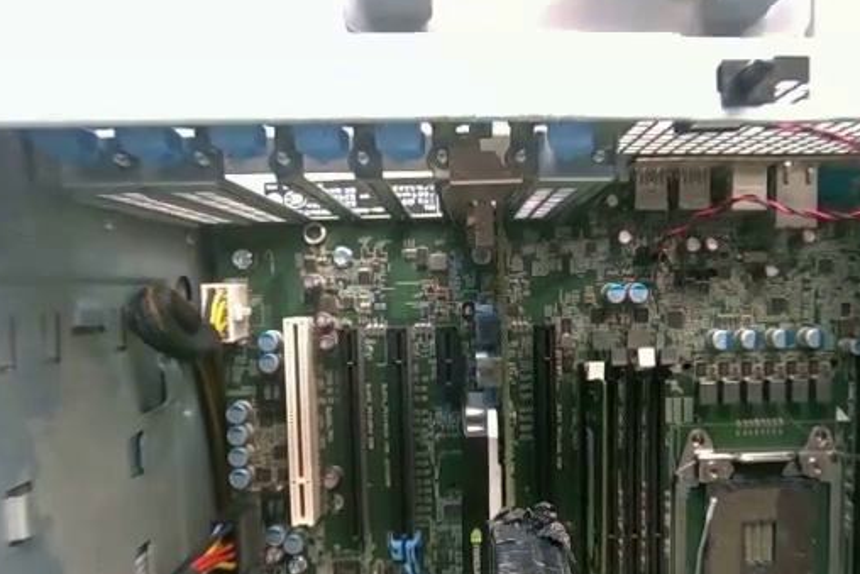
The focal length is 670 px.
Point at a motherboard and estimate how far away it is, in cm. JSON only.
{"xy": [600, 364], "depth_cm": 27.0}
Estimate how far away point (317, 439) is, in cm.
28.2
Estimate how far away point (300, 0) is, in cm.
28.7
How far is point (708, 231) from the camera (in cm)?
28.5
